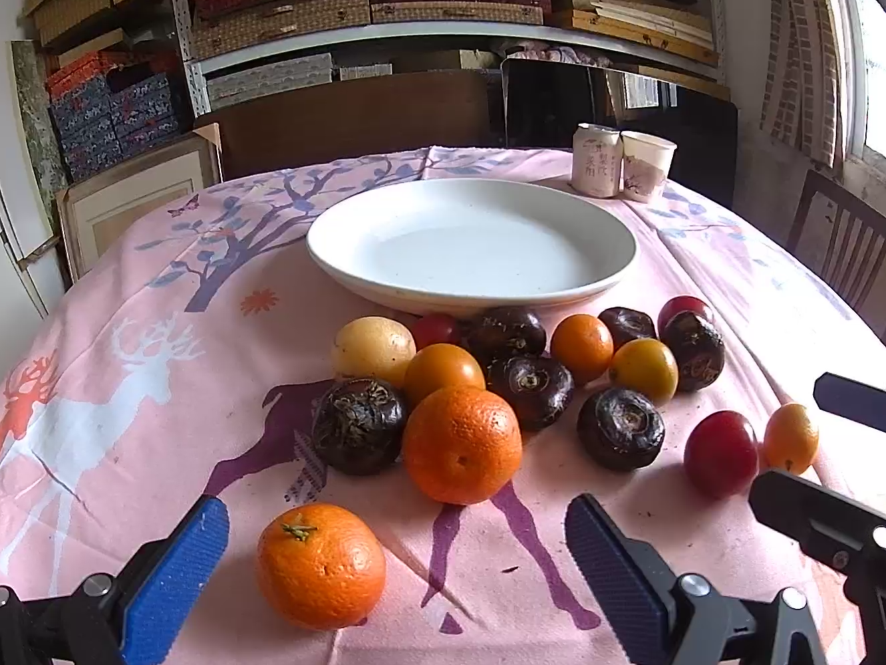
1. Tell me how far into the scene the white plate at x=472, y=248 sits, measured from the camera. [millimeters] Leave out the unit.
322
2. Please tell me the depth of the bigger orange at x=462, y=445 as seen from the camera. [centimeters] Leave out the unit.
14.3
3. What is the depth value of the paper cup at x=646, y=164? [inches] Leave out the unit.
14.9
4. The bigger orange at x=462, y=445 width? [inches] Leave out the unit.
1.8
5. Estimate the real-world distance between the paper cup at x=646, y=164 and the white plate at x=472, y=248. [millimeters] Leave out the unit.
292
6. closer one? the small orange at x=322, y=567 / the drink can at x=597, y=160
small orange
